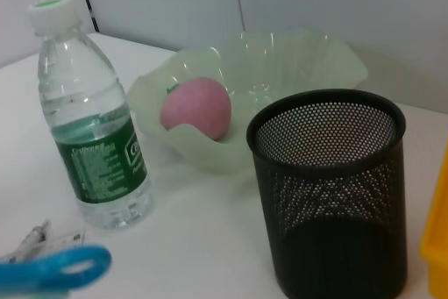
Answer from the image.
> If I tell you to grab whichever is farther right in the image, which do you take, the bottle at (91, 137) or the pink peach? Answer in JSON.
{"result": "the pink peach"}
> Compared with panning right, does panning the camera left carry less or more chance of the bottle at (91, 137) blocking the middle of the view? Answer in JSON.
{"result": "more"}
